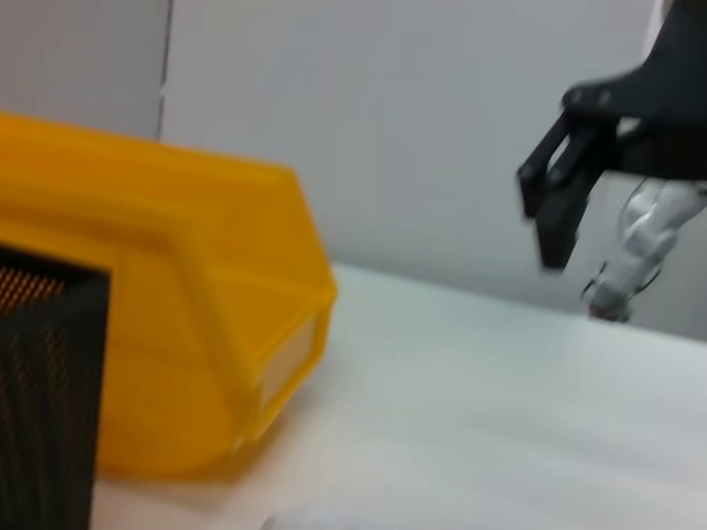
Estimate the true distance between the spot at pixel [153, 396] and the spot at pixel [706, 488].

Approximately 27.6 centimetres.

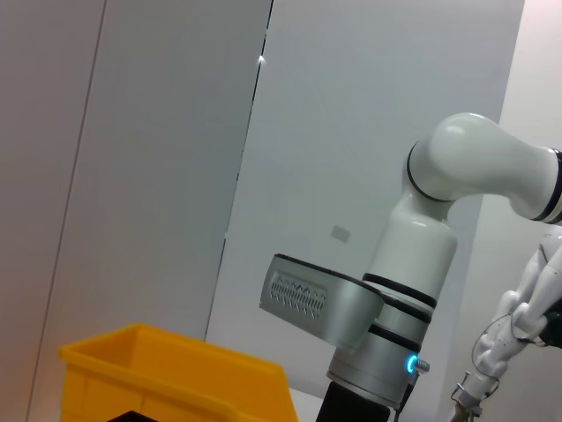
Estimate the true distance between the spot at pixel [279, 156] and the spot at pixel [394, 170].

Approximately 19.6 centimetres.

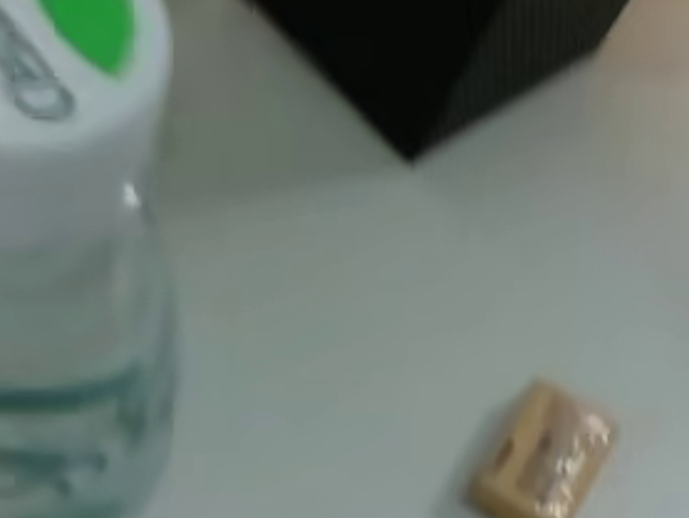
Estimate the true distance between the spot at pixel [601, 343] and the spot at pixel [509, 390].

Approximately 2.9 centimetres.

